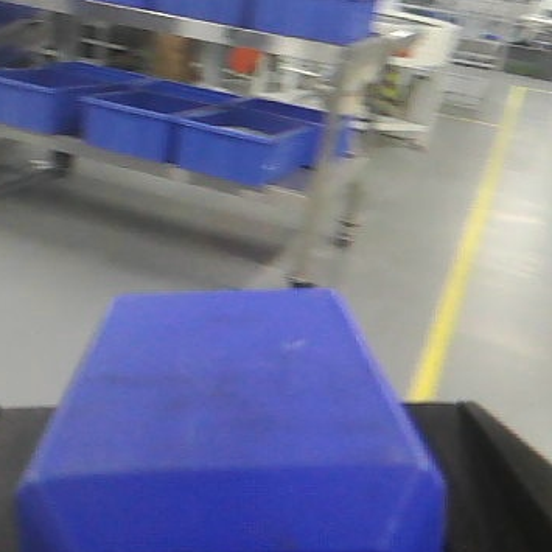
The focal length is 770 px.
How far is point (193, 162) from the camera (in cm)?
241.3
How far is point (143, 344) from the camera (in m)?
0.11
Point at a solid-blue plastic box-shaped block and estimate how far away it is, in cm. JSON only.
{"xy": [232, 482], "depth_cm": 7.8}
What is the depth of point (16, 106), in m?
2.66
